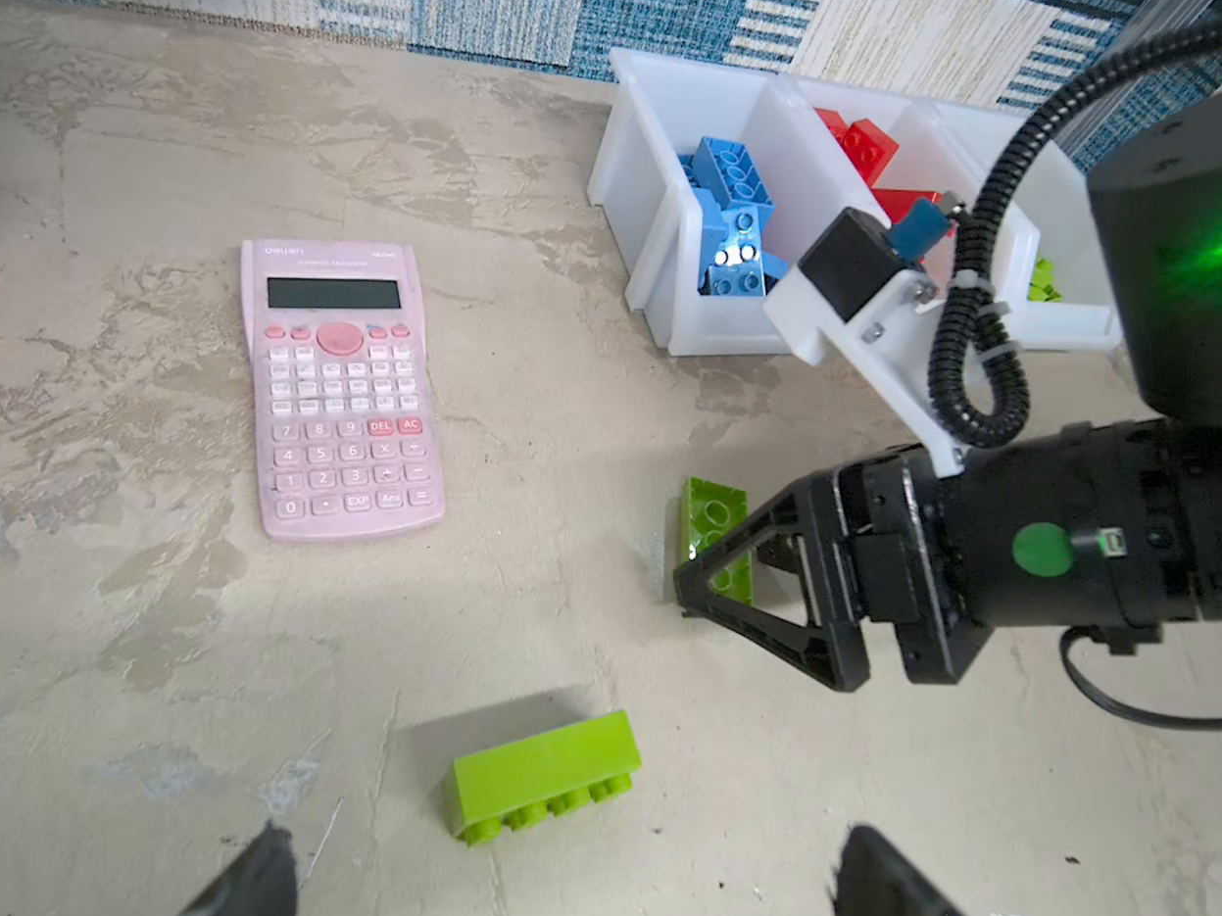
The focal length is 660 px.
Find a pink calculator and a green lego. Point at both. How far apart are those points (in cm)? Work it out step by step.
Pink calculator: pixel (351, 480), depth: about 27.6 cm
Green lego: pixel (560, 770), depth: about 22.0 cm
Gap across the image: about 12.6 cm
Depth gap = 27.6 - 22.0 = 5.6 cm
Straight-line distance = sqrt(gap across the image^2 + depth gap^2) = sqrt(12.6^2 + 5.6^2) = 13.8 cm
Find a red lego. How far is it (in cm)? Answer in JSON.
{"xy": [880, 145], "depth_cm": 44.9}
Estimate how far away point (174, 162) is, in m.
0.364
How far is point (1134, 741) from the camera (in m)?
0.327
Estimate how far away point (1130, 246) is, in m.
0.149
